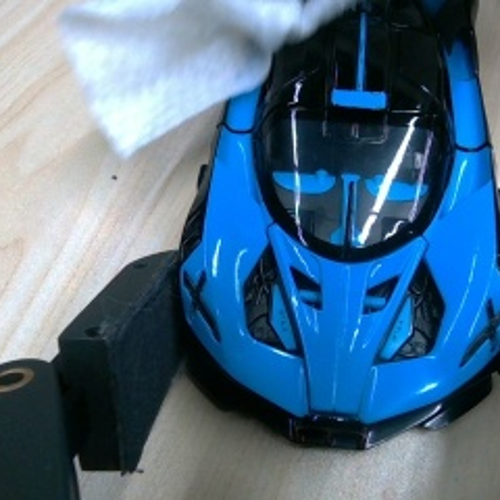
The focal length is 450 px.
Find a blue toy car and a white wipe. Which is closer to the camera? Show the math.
Blue toy car: pixel (351, 276), depth: about 8.0 cm
White wipe: pixel (165, 57), depth: about 10.6 cm
Comparison: 8.0 < 10.6
Answer: blue toy car
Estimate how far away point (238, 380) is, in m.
0.078
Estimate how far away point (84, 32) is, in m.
0.103
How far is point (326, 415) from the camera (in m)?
0.075
